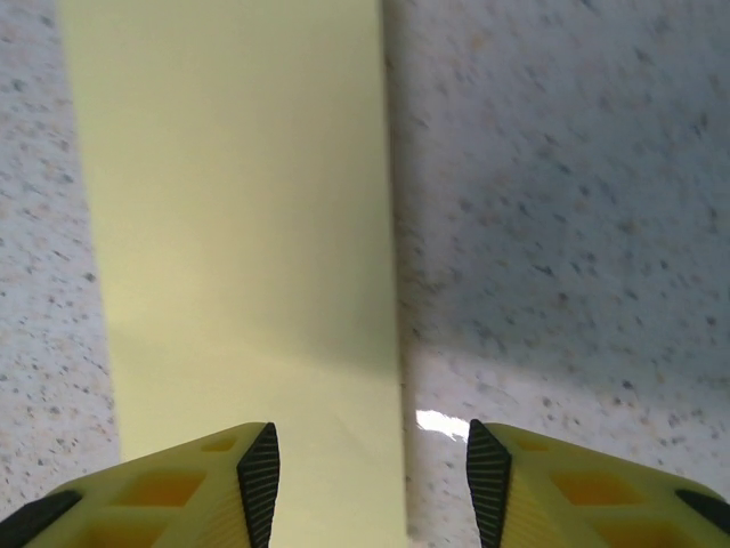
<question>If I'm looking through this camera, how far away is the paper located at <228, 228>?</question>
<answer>13.9 cm</answer>
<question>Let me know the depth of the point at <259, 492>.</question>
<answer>8.0 cm</answer>
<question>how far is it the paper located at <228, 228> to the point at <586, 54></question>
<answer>11.0 cm</answer>
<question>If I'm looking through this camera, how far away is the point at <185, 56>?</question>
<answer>13.9 cm</answer>
